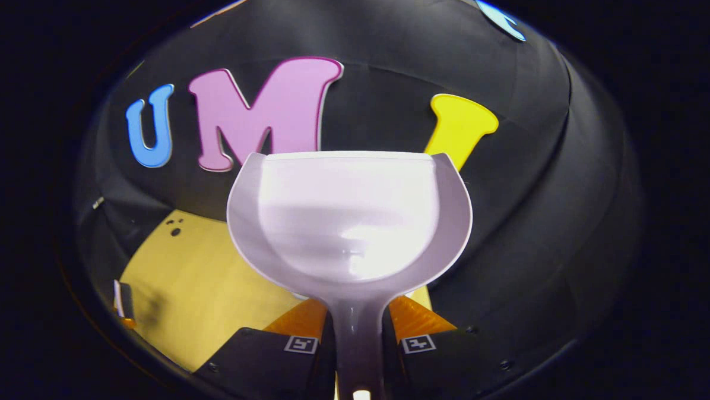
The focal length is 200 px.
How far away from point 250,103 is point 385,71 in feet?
0.790

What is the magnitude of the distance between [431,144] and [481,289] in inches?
24.18

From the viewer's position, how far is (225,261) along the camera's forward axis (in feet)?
1.597

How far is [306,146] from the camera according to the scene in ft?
1.106

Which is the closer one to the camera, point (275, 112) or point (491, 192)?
point (275, 112)

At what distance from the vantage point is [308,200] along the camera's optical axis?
0.594ft

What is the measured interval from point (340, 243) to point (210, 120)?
0.382m

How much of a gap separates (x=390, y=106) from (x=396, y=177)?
173 mm

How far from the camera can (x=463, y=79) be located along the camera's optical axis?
0.733 ft

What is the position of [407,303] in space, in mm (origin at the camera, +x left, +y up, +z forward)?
(-35, -78, 106)

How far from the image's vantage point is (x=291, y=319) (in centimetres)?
8.6

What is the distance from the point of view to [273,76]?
0.752 feet

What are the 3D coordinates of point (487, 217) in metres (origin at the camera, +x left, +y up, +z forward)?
(-0.393, -0.056, 0.463)

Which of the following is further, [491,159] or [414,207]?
[491,159]

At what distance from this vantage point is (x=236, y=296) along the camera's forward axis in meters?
0.394

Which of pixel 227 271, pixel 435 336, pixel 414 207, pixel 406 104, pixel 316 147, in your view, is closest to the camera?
pixel 435 336

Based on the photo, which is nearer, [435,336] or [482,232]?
[435,336]

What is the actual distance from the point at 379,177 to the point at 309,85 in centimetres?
21.5

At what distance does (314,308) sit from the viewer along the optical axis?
0.103m

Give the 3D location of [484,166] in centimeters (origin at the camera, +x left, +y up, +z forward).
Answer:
(-29.4, 9.1, 35.6)

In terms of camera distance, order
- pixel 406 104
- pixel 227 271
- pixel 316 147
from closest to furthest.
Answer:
pixel 406 104 → pixel 316 147 → pixel 227 271

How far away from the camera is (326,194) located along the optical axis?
18.2 cm

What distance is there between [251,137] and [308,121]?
126mm
